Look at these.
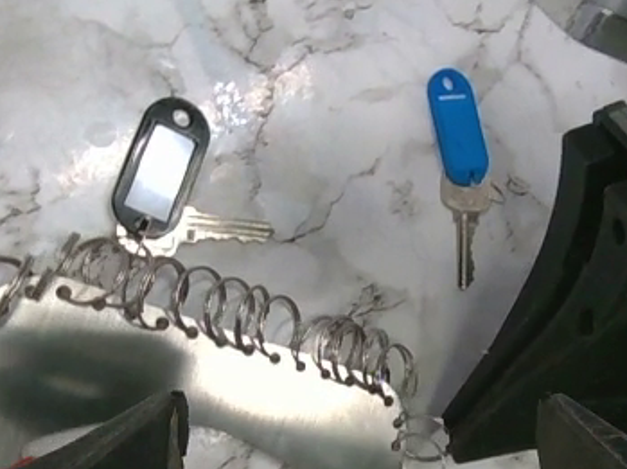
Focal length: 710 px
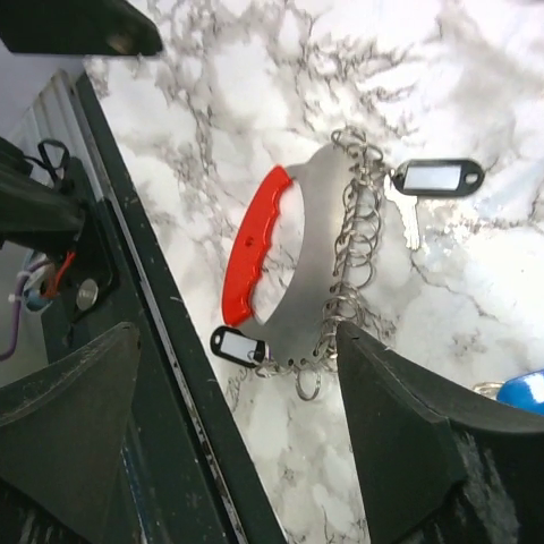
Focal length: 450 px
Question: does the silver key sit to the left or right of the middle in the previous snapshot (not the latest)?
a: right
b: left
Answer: a: right

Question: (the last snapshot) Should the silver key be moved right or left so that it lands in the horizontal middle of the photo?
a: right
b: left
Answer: b: left

